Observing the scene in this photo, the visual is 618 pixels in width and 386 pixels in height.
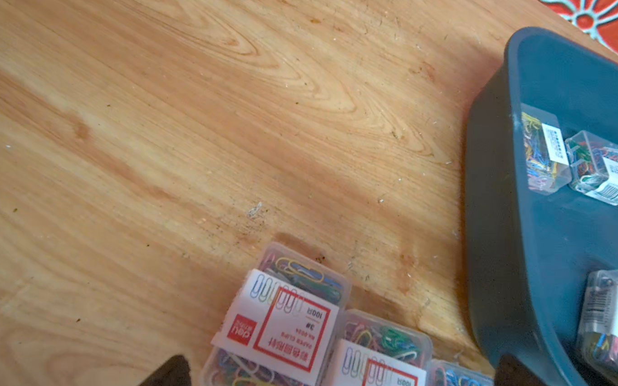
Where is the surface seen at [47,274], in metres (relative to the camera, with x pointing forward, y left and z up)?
(0.161, 0.124, -0.037)

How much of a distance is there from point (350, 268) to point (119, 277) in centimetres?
12.4

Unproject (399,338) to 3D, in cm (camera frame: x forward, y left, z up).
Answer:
(15.5, -4.9, -7.1)

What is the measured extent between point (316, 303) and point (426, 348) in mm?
64

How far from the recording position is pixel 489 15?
0.34m

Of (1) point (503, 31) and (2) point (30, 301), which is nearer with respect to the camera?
(2) point (30, 301)

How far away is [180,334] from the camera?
0.16 meters

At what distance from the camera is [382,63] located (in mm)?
270

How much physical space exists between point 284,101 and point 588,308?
26.1 centimetres

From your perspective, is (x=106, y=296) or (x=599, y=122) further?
(x=599, y=122)

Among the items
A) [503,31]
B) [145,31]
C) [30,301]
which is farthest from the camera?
[503,31]

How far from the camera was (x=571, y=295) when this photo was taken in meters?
0.21

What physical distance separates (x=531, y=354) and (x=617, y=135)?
0.27m

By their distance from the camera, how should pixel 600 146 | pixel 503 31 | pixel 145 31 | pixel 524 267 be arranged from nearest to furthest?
1. pixel 524 267
2. pixel 145 31
3. pixel 600 146
4. pixel 503 31

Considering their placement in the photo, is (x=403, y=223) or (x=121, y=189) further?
(x=403, y=223)

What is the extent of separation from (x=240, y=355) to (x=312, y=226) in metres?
0.08

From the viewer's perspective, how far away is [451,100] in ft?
0.89

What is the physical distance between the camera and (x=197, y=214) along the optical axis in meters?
0.18

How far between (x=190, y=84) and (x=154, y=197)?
80mm

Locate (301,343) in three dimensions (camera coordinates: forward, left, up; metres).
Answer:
(0.144, 0.003, -0.066)

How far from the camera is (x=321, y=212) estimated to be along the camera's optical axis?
0.20m

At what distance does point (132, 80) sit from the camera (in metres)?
0.21

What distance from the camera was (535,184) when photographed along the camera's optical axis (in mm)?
233
